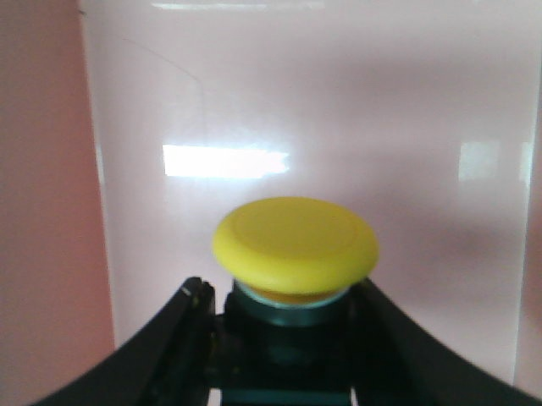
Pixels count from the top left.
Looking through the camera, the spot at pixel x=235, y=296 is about 10 centimeters away.
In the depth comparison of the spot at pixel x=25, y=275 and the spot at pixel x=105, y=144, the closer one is the spot at pixel x=25, y=275.
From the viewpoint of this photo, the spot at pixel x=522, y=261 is 21 centimeters away.
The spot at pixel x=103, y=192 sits 22 centimeters from the camera.
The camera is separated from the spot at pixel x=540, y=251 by 20 centimeters.
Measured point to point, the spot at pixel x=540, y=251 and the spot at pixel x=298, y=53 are 15 centimeters apart.
